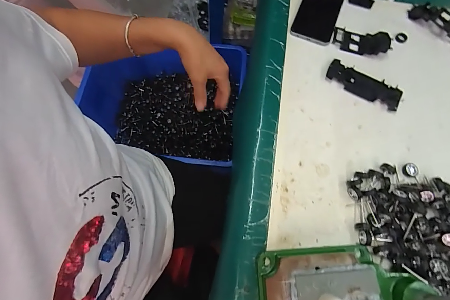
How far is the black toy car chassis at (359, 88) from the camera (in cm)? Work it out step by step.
Opposite edges: (327, 68), (399, 103)
True size ≈ 13.5 cm
Apparent size = √((399 - 327)² + (103 - 68)²) = 80 px
Focal length ≈ 260 px
Distance = focal length × true size / apparent size = 260 × 13.5 / 80 = 43.9 cm
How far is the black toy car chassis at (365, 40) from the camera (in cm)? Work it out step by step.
Opposite edges: (332, 39), (391, 45)
True size ≈ 10.6 cm
Apparent size = √((391 - 332)² + (45 - 39)²) = 59 px
Distance = focal length × true size / apparent size = 260 × 10.6 / 59 = 46.7 cm
